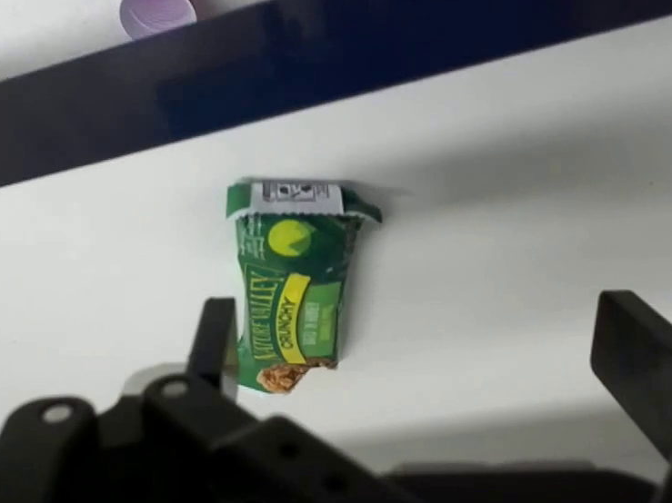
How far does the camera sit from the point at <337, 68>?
The depth is 219 millimetres.
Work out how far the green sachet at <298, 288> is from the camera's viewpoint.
The camera is 251 millimetres from the green sachet at <298, 288>.
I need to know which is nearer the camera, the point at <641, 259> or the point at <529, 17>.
The point at <529, 17> is nearer the lens.
